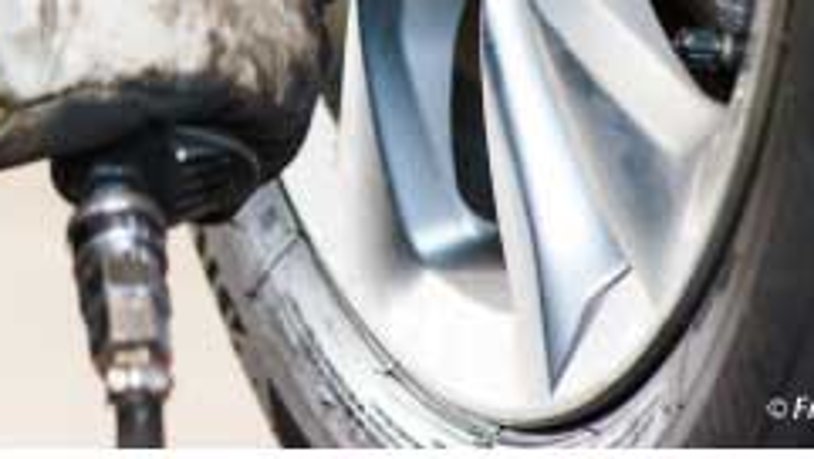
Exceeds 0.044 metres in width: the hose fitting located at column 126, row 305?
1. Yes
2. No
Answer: 2
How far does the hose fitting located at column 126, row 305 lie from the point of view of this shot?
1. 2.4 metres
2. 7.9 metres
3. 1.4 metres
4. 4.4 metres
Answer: 3
